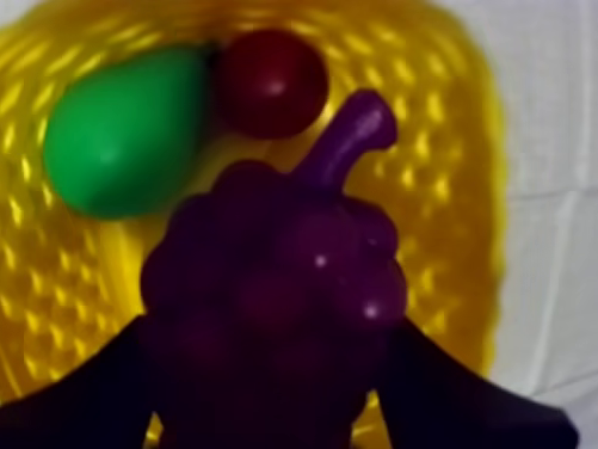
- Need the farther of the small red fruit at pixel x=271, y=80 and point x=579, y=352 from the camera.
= point x=579, y=352
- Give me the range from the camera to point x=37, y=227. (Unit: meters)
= 0.168
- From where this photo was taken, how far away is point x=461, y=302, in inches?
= 6.8
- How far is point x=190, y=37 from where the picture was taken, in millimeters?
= 177
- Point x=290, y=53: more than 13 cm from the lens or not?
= Yes
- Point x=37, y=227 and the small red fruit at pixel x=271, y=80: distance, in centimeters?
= 11.2
